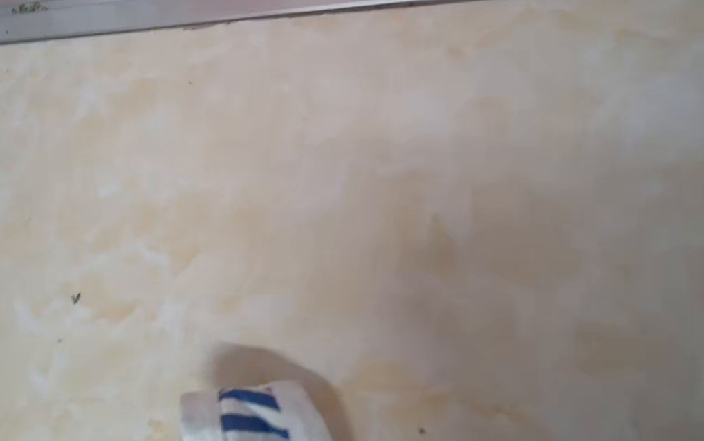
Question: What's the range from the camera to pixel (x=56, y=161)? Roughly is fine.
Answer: Pixel (x=56, y=161) sits about 21 cm away.

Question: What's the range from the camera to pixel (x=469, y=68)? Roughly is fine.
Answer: Pixel (x=469, y=68) sits about 20 cm away.

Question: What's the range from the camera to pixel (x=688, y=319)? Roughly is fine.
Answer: Pixel (x=688, y=319) sits about 15 cm away.

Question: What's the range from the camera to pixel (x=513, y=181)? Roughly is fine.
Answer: Pixel (x=513, y=181) sits about 17 cm away.

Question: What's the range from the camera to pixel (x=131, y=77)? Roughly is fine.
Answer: Pixel (x=131, y=77) sits about 23 cm away.

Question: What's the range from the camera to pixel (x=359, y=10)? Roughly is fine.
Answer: Pixel (x=359, y=10) sits about 22 cm away.

